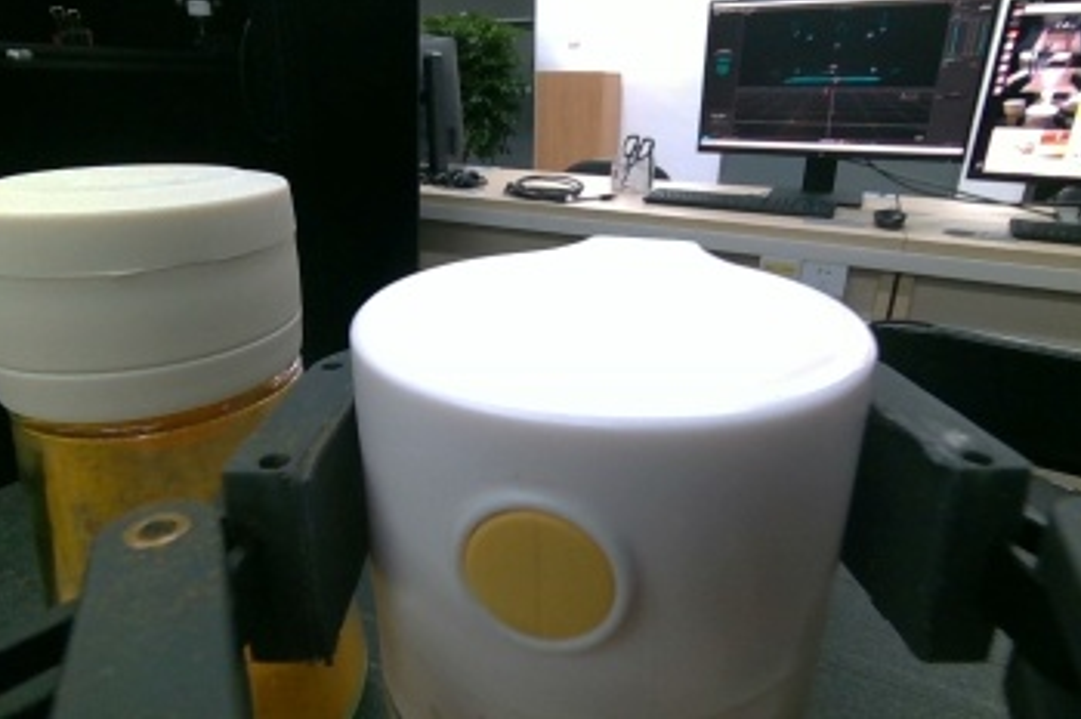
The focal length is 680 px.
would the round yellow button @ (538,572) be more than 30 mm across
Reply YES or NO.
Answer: NO.
